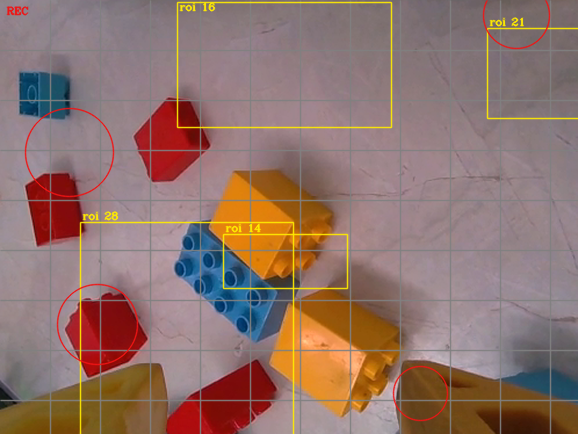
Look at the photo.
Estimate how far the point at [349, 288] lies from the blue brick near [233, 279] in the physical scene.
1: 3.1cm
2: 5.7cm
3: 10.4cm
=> 2
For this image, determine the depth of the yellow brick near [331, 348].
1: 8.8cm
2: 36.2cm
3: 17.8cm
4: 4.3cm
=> 3
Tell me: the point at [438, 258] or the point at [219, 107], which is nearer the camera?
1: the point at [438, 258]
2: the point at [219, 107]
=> 1
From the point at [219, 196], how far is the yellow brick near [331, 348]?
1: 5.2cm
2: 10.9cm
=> 2
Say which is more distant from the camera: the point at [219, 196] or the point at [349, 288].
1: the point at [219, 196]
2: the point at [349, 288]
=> 1
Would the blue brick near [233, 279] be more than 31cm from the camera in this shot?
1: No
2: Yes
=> 1
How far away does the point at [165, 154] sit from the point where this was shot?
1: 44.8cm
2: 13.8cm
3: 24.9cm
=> 3
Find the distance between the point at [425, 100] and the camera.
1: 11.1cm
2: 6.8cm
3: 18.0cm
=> 3
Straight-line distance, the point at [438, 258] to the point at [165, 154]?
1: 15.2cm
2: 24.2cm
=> 1
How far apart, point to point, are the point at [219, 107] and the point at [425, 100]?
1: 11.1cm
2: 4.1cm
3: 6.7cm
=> 1
